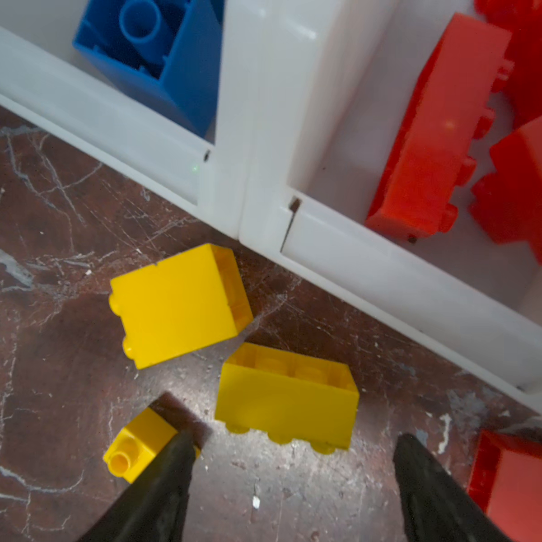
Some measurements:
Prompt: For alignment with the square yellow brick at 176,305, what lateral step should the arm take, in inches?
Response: left 1.5 inches

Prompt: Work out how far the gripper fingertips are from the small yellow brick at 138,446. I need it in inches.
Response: 2.6 inches

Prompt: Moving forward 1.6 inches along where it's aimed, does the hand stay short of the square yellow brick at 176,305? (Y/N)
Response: N

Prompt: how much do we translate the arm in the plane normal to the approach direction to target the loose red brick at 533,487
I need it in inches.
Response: right 3.7 inches, down 1.3 inches

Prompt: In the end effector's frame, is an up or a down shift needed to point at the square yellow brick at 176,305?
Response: up

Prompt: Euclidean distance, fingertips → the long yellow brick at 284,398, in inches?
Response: 0.6 inches

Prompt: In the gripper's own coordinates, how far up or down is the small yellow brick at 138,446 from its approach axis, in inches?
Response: down 1.0 inches

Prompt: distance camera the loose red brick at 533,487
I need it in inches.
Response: 4.6 inches

